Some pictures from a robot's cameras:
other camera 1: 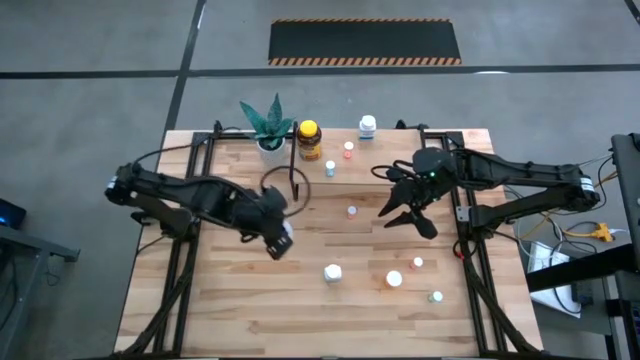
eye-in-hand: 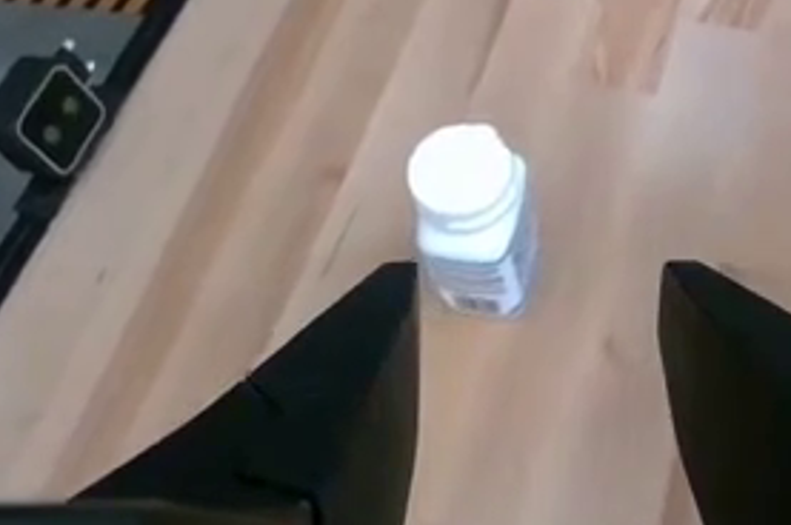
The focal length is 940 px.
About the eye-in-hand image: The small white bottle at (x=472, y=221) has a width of 4.4 cm.
